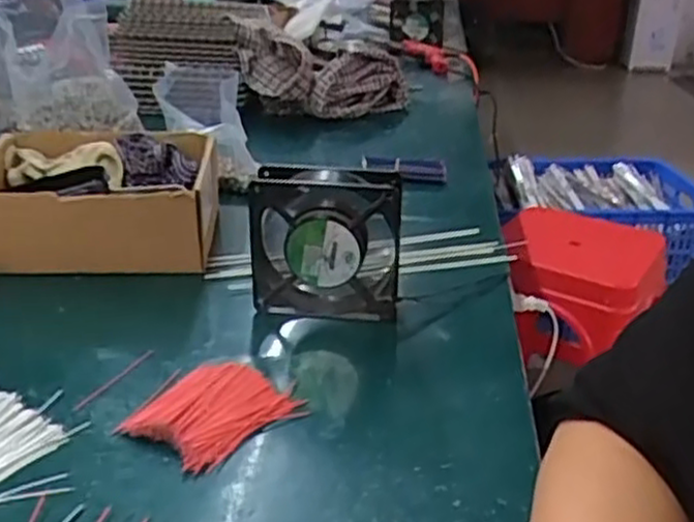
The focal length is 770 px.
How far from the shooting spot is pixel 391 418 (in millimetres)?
526

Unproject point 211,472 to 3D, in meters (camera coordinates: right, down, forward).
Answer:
(-0.083, 0.130, 0.476)

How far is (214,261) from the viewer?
0.73 m

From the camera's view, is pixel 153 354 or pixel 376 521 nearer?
pixel 376 521

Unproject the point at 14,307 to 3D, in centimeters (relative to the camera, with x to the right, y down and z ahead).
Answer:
(-28.0, 3.9, 64.6)

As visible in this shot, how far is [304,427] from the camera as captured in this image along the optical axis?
0.52 m

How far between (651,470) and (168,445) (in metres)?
0.29

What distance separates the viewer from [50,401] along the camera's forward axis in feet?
1.75

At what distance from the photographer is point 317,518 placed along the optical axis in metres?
0.44

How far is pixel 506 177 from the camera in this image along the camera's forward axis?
2.12 metres

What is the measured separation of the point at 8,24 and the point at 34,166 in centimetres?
13.8

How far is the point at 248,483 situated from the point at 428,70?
1.33 meters

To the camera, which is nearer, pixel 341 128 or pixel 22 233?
pixel 22 233

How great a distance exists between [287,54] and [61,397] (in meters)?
0.82

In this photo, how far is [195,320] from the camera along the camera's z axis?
2.069ft

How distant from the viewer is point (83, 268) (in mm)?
704

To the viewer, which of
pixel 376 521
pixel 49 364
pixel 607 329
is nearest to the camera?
pixel 376 521

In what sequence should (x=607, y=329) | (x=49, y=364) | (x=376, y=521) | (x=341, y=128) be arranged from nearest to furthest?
1. (x=376, y=521)
2. (x=49, y=364)
3. (x=341, y=128)
4. (x=607, y=329)

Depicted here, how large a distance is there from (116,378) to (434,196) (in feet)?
1.48

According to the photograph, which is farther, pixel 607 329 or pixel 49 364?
pixel 607 329

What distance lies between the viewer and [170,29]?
1.30m

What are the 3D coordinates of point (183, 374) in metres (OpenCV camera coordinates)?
(-0.120, 0.083, 0.565)

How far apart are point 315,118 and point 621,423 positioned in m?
0.89
